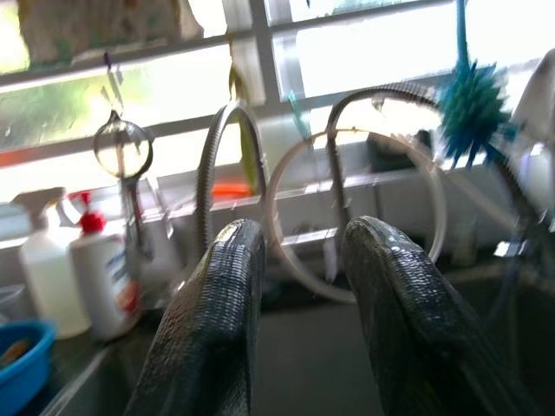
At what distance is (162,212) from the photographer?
1.610 feet

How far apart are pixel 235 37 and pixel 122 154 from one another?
0.224 metres

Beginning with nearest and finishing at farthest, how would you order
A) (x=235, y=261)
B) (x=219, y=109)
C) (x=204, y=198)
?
(x=235, y=261)
(x=204, y=198)
(x=219, y=109)

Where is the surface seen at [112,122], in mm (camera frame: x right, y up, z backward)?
(-230, 111, -470)

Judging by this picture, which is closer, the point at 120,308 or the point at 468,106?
the point at 468,106

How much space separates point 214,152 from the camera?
302 mm

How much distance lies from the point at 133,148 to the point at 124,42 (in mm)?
146

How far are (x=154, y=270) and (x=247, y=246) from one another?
0.450 meters

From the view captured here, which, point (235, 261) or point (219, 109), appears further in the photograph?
point (219, 109)

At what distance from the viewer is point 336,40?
0.487 meters

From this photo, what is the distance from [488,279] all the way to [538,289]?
0.054 meters

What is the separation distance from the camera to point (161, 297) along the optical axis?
48.0 centimetres

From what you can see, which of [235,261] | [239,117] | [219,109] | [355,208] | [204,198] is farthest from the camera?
[355,208]

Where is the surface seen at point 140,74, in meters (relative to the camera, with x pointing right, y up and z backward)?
(-0.198, 0.182, -0.484)

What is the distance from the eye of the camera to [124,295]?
0.452m

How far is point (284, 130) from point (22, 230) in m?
0.390

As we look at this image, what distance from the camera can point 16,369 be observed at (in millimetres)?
310

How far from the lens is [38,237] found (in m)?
0.460

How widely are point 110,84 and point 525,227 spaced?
529mm

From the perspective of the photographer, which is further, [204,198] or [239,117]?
[239,117]

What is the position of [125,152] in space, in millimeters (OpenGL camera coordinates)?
(-215, 71, -476)

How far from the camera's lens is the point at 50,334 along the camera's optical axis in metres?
0.362

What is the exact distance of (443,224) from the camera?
18.18 inches
